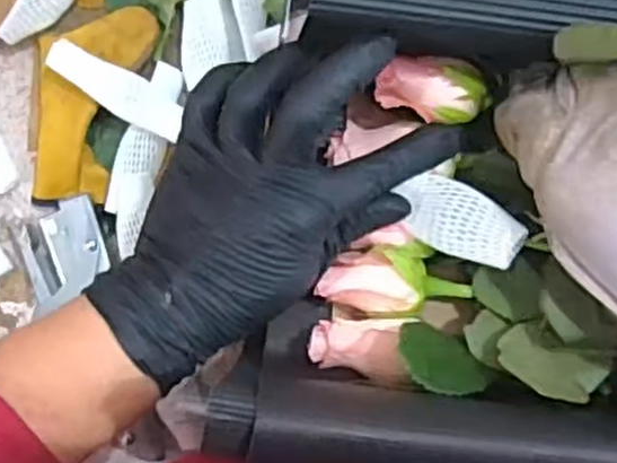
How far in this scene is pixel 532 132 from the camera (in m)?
0.328

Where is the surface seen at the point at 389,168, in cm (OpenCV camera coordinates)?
(3.3, -2.6, 34.9)

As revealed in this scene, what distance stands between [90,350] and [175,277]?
45mm

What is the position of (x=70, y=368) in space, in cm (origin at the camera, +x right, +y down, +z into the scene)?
(-9.3, 5.3, 31.6)

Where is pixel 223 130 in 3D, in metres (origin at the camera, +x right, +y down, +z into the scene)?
(-0.035, -0.041, 0.332)

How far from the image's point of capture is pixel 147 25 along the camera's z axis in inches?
18.26

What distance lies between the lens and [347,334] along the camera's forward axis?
36.2 centimetres

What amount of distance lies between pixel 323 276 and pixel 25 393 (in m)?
0.139

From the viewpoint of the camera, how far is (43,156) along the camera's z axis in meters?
0.464

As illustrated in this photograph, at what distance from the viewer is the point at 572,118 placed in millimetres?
318

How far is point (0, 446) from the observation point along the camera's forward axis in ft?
0.952

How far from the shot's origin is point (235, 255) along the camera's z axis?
34.0cm

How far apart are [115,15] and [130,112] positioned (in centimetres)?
5.8

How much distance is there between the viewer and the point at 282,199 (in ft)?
1.086

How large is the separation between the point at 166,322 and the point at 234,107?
0.091 m

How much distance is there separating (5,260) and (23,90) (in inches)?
4.10

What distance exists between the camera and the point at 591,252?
12.51 inches
